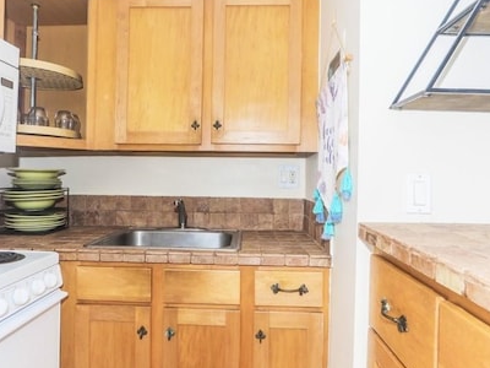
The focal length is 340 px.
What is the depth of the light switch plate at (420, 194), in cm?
101.5
